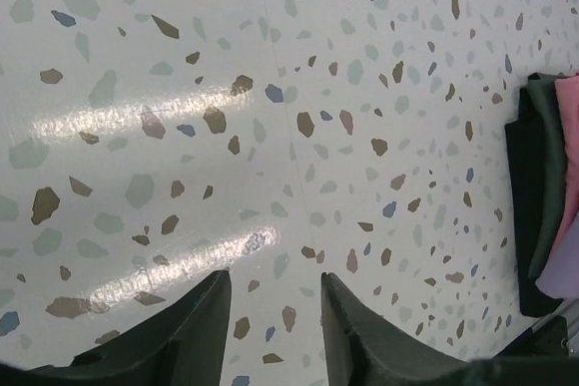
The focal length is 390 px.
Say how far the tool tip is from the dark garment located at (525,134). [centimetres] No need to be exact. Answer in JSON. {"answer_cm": 39}
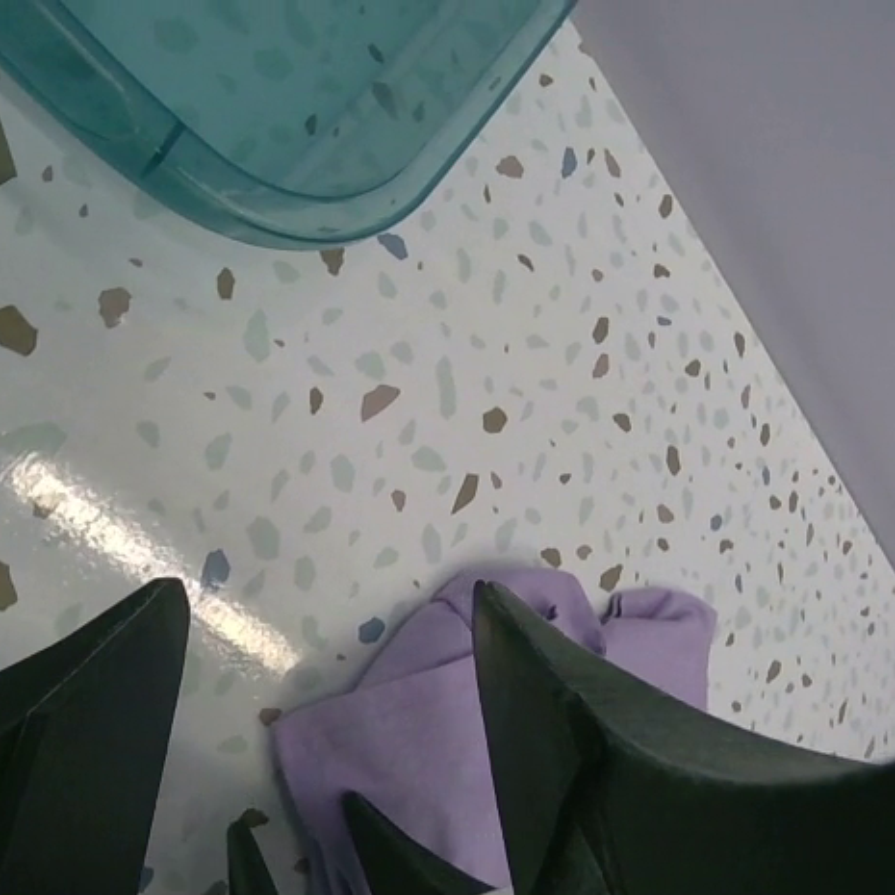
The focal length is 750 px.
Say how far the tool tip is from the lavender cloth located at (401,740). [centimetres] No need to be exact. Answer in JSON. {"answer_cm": 20}
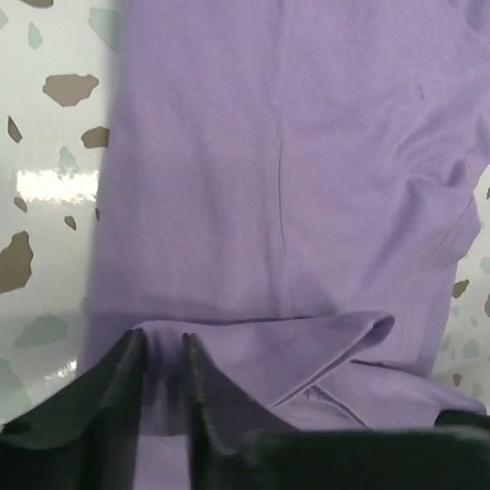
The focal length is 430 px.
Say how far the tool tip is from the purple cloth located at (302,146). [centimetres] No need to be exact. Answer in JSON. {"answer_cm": 12}
